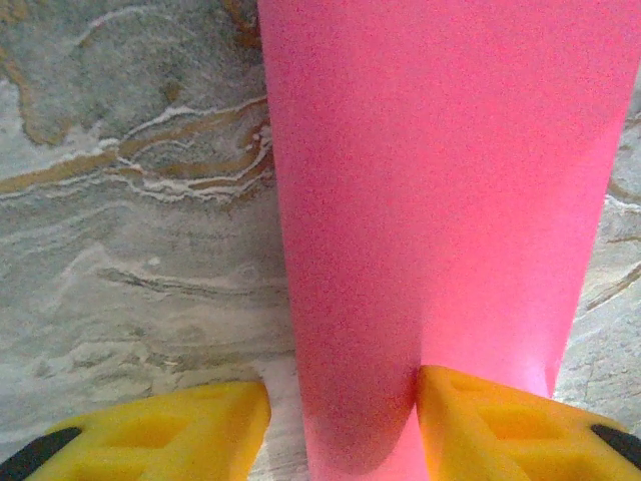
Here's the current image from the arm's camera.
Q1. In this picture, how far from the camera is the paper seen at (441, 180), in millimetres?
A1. The depth is 80 mm.

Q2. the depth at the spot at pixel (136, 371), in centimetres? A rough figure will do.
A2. 8 cm, roughly.

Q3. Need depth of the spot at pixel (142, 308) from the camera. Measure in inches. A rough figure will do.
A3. The spot at pixel (142, 308) sits about 3 in away.

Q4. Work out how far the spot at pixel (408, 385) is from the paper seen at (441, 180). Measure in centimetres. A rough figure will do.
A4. They're about 5 cm apart.

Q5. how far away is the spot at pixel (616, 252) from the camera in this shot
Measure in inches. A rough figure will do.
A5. Approximately 4 in.

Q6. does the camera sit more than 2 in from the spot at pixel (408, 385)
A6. yes

